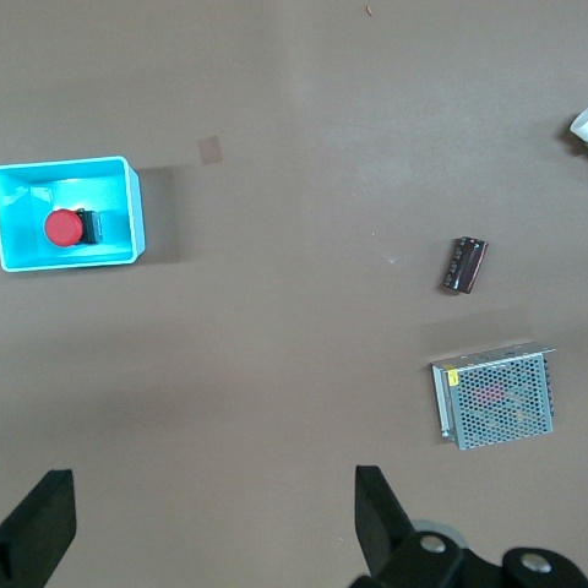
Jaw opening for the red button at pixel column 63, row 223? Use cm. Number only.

3.8

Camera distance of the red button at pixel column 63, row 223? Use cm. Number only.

48.5

